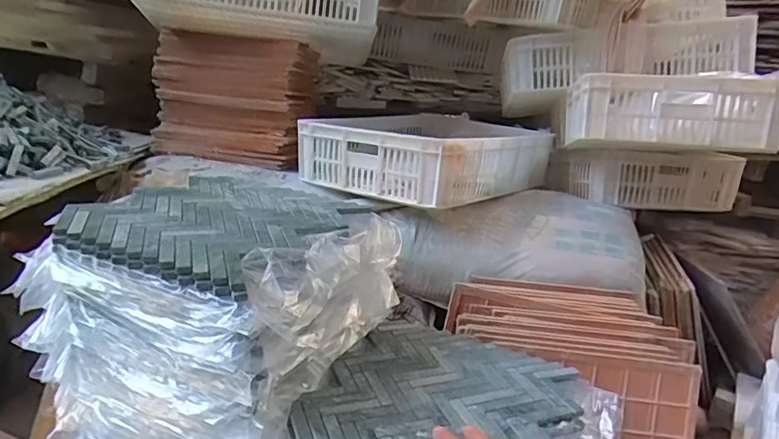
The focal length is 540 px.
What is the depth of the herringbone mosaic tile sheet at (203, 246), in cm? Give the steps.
Opposite edges: (53, 239), (352, 203)
True size ≈ 34.2 cm
Size in the image = sqrt((352 - 53)^2 + (239 - 203)^2) = 301 px
Depth = focal length * true size / size in the image = 540 * 34.2 / 301 = 61.4 cm
